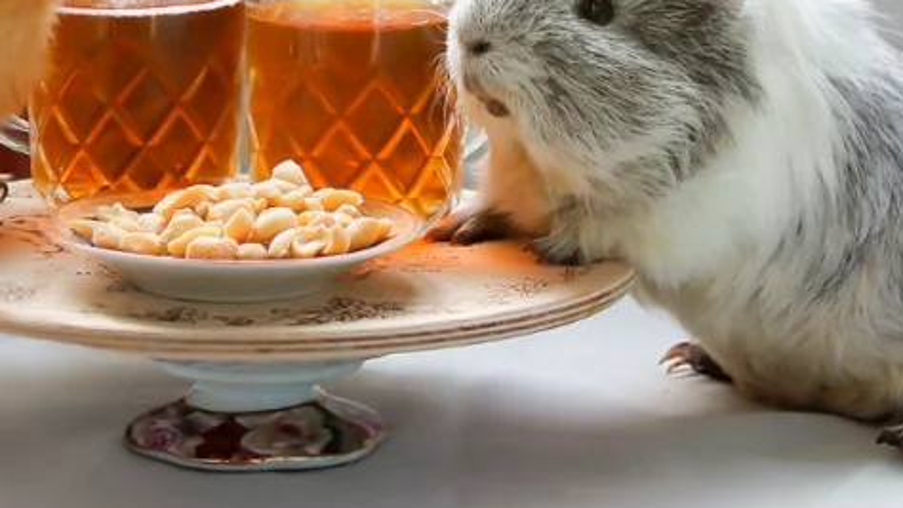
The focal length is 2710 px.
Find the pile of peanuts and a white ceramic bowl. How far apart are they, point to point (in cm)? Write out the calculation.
Pile of peanuts: pixel (242, 223), depth ≈ 71.9 cm
White ceramic bowl: pixel (225, 271), depth ≈ 70.2 cm
Gap in the image plane ≈ 1.2 cm
Depth gap = 71.9 - 70.2 = 1.7 cm
Distance = sqrt(gap in the image plane^2 + depth gap^2) = sqrt(1.2^2 + 1.7^2) = 2.1 cm
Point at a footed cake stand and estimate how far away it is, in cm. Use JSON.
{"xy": [242, 343], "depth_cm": 67.9}
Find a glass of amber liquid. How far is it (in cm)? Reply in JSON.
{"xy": [357, 67], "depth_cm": 78.5}
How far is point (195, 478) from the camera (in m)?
0.74
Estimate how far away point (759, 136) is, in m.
0.74
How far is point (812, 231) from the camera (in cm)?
75.1
